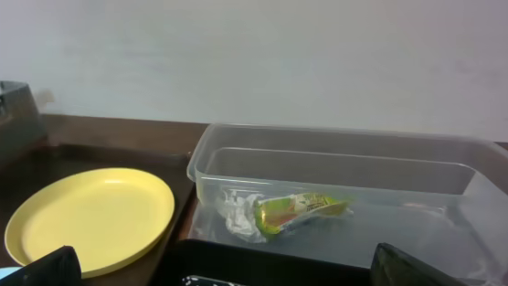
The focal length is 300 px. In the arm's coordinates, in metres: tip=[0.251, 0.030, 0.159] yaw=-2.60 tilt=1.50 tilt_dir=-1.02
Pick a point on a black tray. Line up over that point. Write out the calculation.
Black tray: pixel (218, 264)
Going straight down, the gripper lands: below the image
Error right in the image ≈ -0.005 m
Error up in the image ≈ 0.133 m
Image right, in the arm's axes = (cos(yaw), sin(yaw)) = (cos(-2.60), sin(-2.60)) = (-0.857, -0.516)
Image up, in the arm's axes = (-sin(yaw), cos(yaw)) = (0.516, -0.857)
Move = error right × image right + error up × image up = -0.005 × (-0.857, -0.516) + 0.133 × (0.516, -0.857) = (0.073, -0.111) m
New position = tip + move = (0.251, 0.030) + (0.073, -0.111) = (0.324, -0.081) m
Length of the move = √(0.073² + (-0.111)²) = 0.133 m
Lined up already (within 0.02 m)? 0.133 ≥ 0.02, so no
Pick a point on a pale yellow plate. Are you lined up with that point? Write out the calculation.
Pale yellow plate: pixel (100, 213)
Going straight down, the gripper lands: below the image
Error right in the image ≈ -0.152 m
Error up in the image ≈ 0.224 m
Image right, in the arm's axes = (cos(yaw), sin(yaw)) = (cos(-2.60), sin(-2.60)) = (-0.857, -0.516)
Image up, in the arm's axes = (-sin(yaw), cos(yaw)) = (0.516, -0.857)
Move = error right × image right + error up × image up = -0.152 × (-0.857, -0.516) + 0.224 × (0.516, -0.857) = (0.246, -0.114) m
New position = tip + move = (0.251, 0.030) + (0.246, -0.114) = (0.497, -0.084) m
Length of the move = √(0.246² + (-0.114)²) = 0.271 m
Lined up (within 0.02 m)? 0.271 ≥ 0.02, so no
